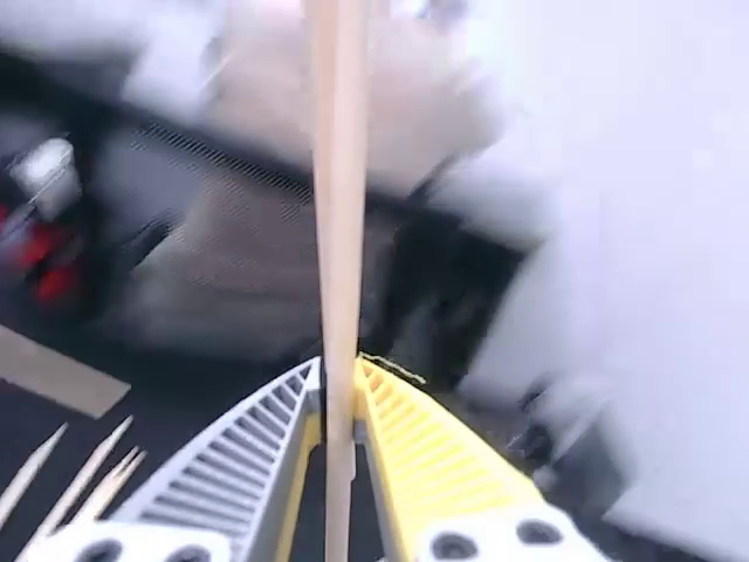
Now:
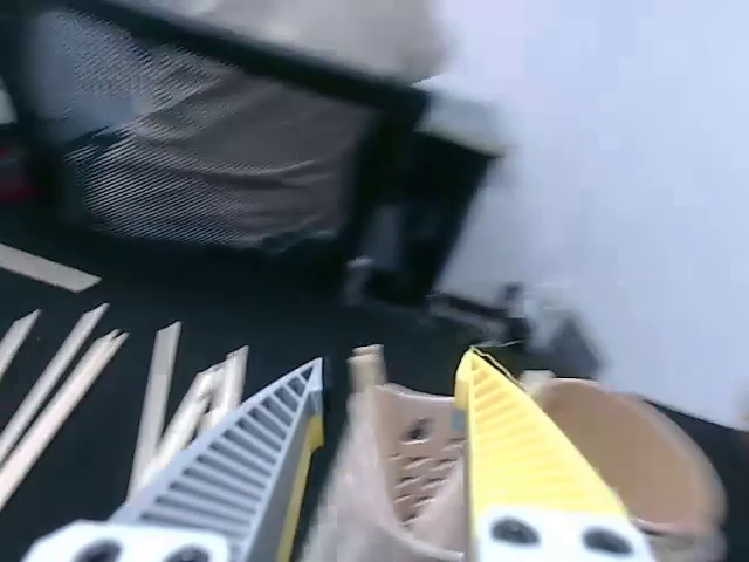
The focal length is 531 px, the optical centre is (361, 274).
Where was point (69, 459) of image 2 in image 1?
out of view
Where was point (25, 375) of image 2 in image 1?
[46, 497]
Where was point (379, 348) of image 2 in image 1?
hidden
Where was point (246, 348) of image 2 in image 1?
hidden
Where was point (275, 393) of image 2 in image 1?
on the gripper
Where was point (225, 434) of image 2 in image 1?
on the gripper
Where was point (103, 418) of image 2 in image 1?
hidden
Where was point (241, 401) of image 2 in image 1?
hidden
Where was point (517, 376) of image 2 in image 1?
hidden
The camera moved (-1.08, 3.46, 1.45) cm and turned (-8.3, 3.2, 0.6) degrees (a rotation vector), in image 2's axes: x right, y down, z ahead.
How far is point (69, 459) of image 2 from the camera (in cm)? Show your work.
In image 1: out of view, so can't triangulate
Depth by eye ≈ 31.9 cm
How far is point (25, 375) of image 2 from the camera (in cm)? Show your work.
In image 1: (46, 497)
Lens distortion: small
With the camera's turn undone = (46, 497) rotated by (8.3, -3.2, -0.6) degrees = (23, 420)
Disparity in y = 420 - 375 = 45 px
Pixels from centre = 420 - 274 = 146 px
Depth = (focal length × move down - pixels from centre × move ahead) / disparity = (531 × 3.46 - 146 × 1.45) / 45 = (1837.26 - 211.7) / 45 = 1625.56 / 45 = 36.1 cm
